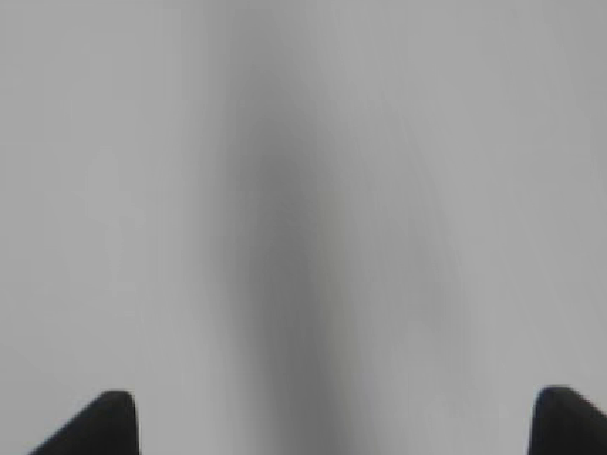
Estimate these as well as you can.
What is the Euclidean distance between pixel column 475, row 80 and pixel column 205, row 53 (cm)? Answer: About 14.9 centimetres.
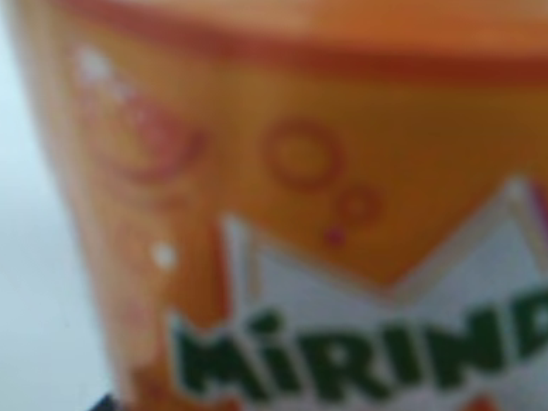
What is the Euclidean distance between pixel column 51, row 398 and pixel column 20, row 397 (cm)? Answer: About 0.9 centimetres.
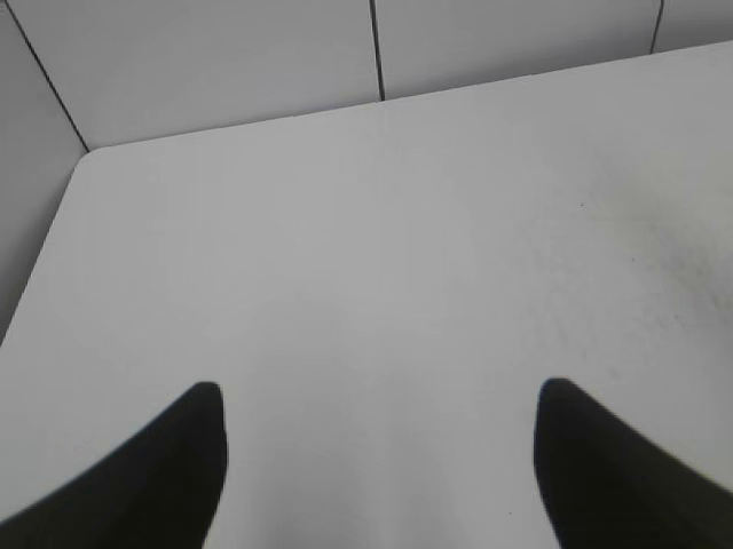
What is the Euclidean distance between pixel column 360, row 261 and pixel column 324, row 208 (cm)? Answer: About 7.8 centimetres.
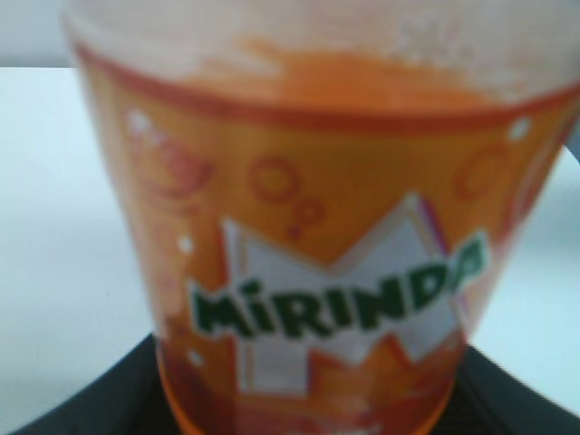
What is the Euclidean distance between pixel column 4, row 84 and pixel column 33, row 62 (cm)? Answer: About 2.6 centimetres.
